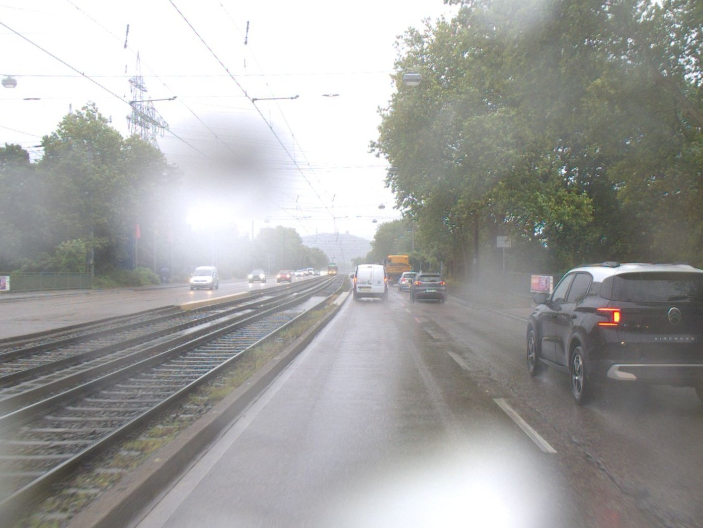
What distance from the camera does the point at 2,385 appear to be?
12.3m

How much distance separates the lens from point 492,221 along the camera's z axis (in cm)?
6088

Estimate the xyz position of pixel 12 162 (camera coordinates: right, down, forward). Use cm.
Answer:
(-2625, -746, 6480)

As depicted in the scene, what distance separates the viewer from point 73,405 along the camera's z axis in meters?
10.7

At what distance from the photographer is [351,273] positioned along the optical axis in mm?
42498

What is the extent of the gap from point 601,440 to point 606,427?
0.16 metres

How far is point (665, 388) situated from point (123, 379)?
859 centimetres

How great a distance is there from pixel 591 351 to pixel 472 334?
10.4 m

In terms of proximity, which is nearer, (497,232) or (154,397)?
(154,397)

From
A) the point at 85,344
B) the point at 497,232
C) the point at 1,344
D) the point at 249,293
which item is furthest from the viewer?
the point at 497,232

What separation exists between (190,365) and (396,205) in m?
50.2

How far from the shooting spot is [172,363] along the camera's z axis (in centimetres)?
1591

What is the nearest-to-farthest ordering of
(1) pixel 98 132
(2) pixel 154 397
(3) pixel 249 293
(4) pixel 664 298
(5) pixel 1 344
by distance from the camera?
(4) pixel 664 298
(2) pixel 154 397
(5) pixel 1 344
(3) pixel 249 293
(1) pixel 98 132

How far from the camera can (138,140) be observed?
74.4m

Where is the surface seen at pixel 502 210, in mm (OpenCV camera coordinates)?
(11202, -3724, 59490)

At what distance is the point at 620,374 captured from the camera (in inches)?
326

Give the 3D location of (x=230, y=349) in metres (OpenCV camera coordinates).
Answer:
(-2.65, 1.80, 18.03)

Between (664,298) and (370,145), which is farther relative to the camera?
(370,145)

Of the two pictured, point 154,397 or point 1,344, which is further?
point 1,344

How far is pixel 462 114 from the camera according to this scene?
55.0m

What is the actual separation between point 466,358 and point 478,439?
6.86 metres

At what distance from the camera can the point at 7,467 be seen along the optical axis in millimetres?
7630

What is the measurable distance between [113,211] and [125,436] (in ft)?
212
